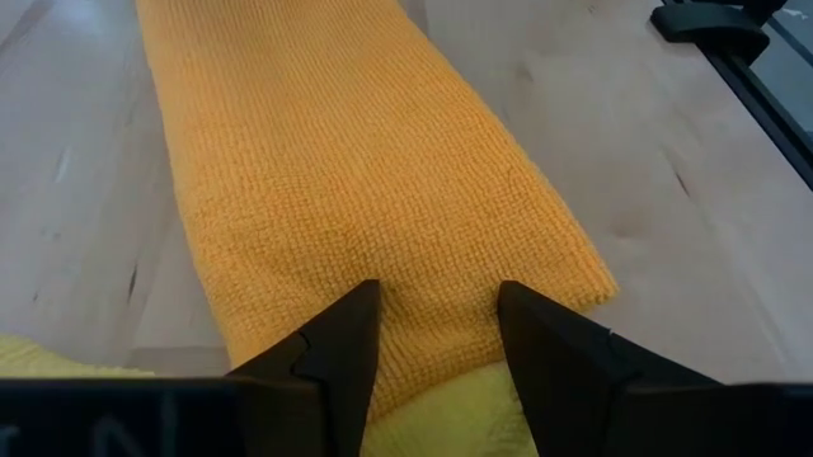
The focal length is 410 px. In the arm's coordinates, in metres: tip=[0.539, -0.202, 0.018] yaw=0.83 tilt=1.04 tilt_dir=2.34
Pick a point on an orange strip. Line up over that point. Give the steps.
Orange strip: at (432, 274)
Spot straight below the gripper: (447, 303)
Error right in the picture ~ -0.005 m
Error up in the picture ~ 0.008 m
Picture right, in the arm's axes = (cos(yaw), sin(yaw)) = (cos(0.83), sin(0.83)) = (0.675, 0.738)
Picture up, in the arm's axes = (-sin(yaw), cos(yaw)) = (-0.738, 0.675)
Move = error right * picture right + error up * picture up = -0.005 * (0.675, 0.738) + 0.008 * (-0.738, 0.675) = (-0.009, 0.002) m
New position = tip + move = (0.539, -0.202) + (-0.009, 0.002) = (0.530, -0.200) m
Distance to move = sqrt((-0.009)**2 + 0.002**2) = 0.009 m
Lined up before moving (within 0.02 m)? 0.009 < 0.02, so yes
